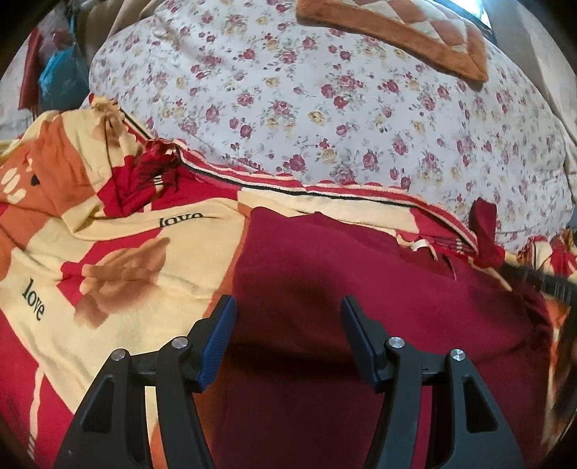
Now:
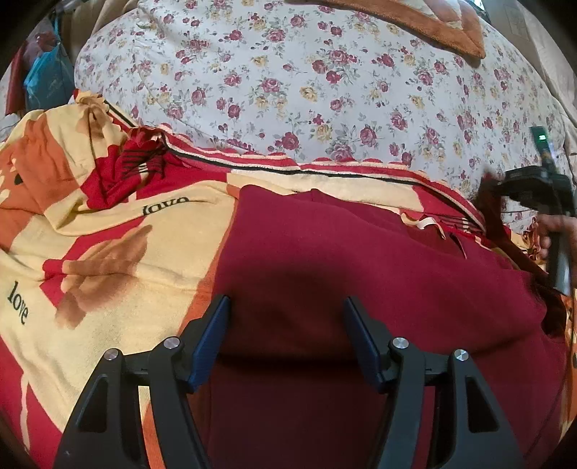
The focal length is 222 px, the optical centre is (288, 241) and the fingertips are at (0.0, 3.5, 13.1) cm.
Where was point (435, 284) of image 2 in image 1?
[426, 302]
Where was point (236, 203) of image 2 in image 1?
[246, 221]
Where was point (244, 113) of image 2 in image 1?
[255, 133]
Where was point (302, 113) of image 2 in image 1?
[309, 137]
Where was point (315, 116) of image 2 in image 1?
[322, 140]
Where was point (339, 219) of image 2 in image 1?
[339, 241]
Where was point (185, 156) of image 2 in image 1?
[198, 172]
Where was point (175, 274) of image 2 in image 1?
[193, 285]
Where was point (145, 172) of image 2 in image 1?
[160, 185]
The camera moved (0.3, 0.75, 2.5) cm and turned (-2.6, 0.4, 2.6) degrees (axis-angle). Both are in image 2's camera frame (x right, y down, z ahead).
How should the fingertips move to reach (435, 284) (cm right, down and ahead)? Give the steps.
Same point in image 1: (426, 302)
Lens distortion: too large to triangulate
Depth by eye ≈ 14.1 cm
Right of the camera ≈ 11.2 cm
Down from the camera ≈ 3.2 cm
Offset = (right, down, depth) - fingertips = (11.2, 3.2, 14.1) - (0.0, 3.5, 13.1) = (11.2, -0.3, 1.0) cm
Would the fingertips close on that exact spot? no
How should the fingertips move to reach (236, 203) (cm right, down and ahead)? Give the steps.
Same point in image 1: (246, 221)
Lens distortion: small
With the camera's turn undone = (246, 221) rotated by (2.6, -0.4, -2.6) degrees = (243, 213)
Shift in y = 213 - 203 = 10 px
Pixels from centre = 213 - 241 = -28 px
Depth = (focal length · move down - pixels from centre · move ahead) / shift = (222 · 0.75 - (-28) · 2.5) / 10 = (166.5 - (-70)) / 10 = 236.5 / 10 = 23.6 cm
Right of the camera ≈ -5.8 cm
Down from the camera ≈ -4.2 cm
Offset = (right, down, depth) - fingertips = (-5.8, -4.2, 23.6) - (0.0, 3.5, 13.1) = (-5.8, -7.7, 10.5) cm
Would the fingertips close on that exact spot? no
